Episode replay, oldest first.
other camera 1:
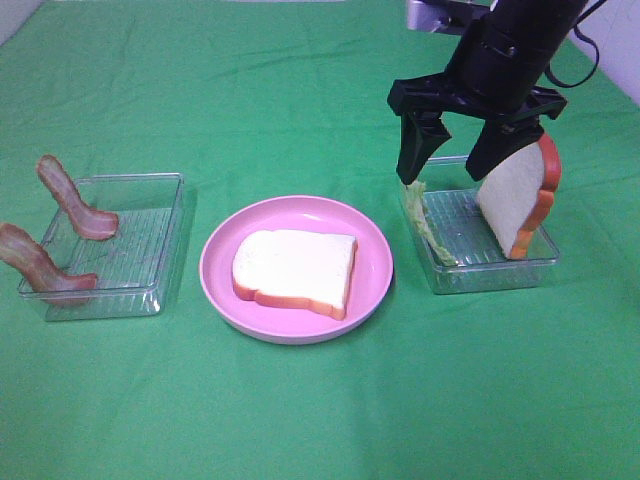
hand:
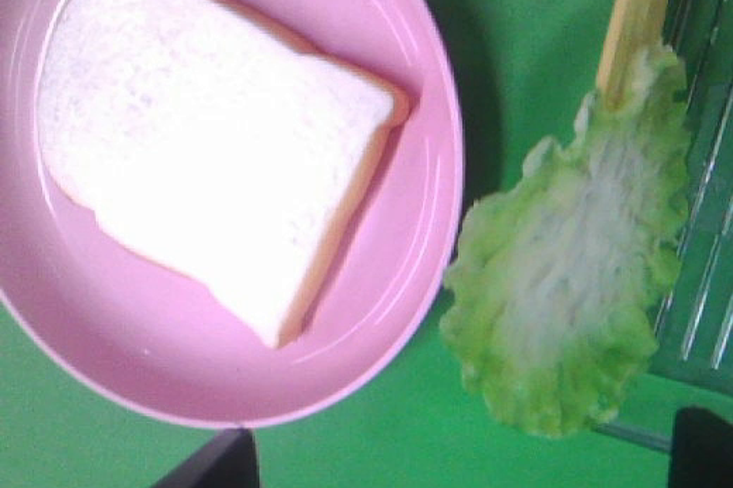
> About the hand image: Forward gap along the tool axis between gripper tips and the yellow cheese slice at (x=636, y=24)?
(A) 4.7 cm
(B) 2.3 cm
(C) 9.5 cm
C
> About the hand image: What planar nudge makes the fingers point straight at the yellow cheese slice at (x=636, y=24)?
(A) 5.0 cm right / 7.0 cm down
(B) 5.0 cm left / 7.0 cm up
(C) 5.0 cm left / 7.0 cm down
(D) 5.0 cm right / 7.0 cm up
D
